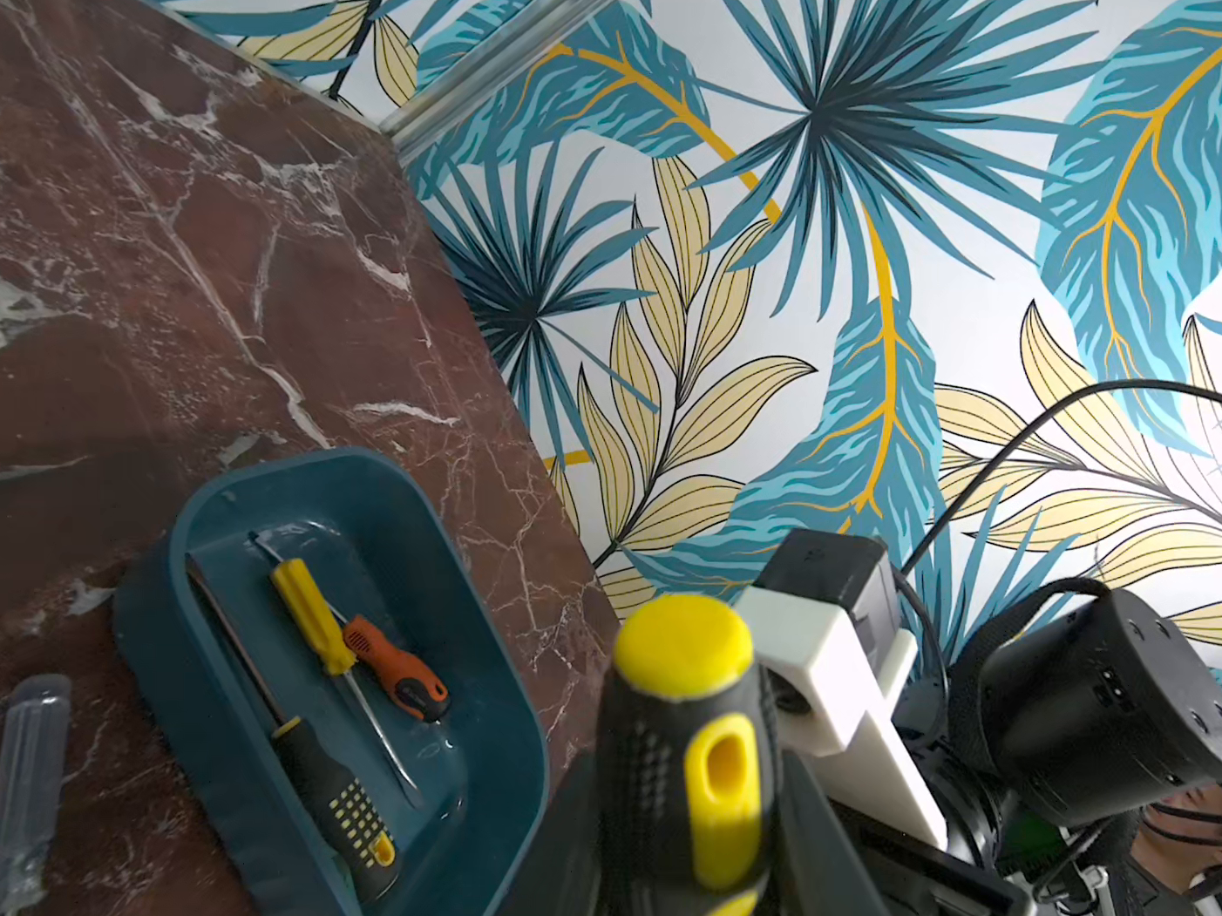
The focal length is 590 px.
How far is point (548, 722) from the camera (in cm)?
51.2
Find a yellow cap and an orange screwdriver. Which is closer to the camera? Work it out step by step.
Yellow cap: pixel (677, 621), depth ≈ 6.8 cm
Orange screwdriver: pixel (410, 683), depth ≈ 37.0 cm
Depths: 6.8 < 37.0
Closer: yellow cap
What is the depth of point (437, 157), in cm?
76.8
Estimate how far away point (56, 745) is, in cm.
22.3
